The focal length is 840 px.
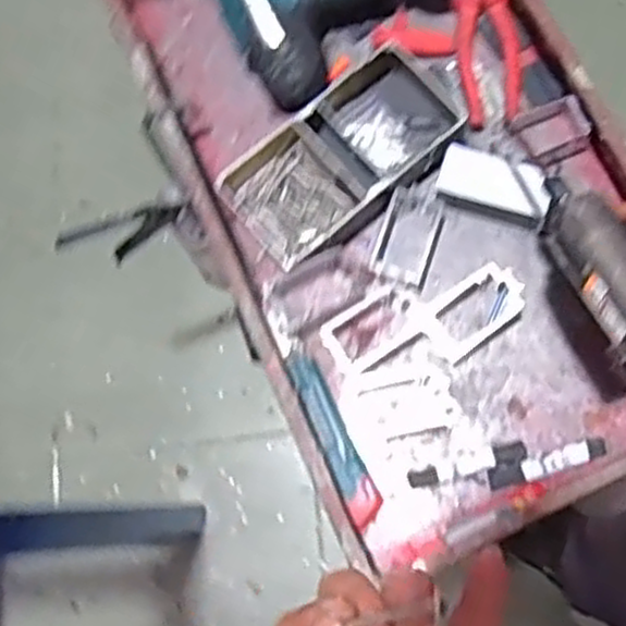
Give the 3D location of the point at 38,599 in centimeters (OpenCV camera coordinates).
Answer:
(-40.3, 42.1, 132.1)

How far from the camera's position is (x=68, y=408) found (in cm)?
140.3

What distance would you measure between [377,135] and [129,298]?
2.483ft

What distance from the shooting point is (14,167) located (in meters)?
1.519

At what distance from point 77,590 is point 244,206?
2.682 ft

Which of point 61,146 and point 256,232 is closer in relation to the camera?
point 256,232

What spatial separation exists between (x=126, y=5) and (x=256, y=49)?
0.430 ft

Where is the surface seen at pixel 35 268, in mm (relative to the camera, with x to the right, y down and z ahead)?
(-476, -79, 1497)

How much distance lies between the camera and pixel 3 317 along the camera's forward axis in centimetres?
148.5

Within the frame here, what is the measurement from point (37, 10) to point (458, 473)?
123.4 cm

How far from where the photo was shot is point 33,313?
1.475 meters

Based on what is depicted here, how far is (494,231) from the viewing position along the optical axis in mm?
738

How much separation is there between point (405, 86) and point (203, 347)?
717mm

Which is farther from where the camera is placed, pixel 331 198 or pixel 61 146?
pixel 61 146

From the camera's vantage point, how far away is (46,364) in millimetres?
1434

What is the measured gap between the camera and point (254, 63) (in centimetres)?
77.7

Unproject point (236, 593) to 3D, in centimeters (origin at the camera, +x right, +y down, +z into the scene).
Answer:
(-11.2, 42.1, 131.6)

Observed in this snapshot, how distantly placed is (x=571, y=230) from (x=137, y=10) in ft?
1.552

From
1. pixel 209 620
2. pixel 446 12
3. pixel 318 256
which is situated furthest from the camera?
pixel 209 620

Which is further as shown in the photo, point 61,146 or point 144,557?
point 61,146

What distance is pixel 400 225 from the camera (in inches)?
29.47

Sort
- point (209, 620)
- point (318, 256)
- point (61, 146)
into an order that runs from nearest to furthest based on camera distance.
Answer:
point (318, 256) < point (209, 620) < point (61, 146)

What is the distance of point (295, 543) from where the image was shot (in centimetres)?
132.1
